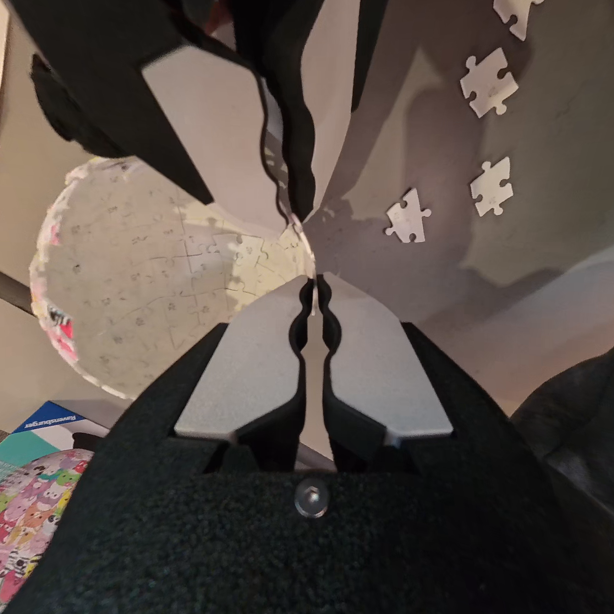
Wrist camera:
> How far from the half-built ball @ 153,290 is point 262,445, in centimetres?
16.4 centimetres
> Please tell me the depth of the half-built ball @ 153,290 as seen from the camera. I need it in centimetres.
19.7 centimetres
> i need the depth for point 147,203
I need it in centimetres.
15.1 centimetres
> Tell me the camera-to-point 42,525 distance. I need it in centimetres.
23.3 centimetres
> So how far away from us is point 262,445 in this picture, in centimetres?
7.0 centimetres
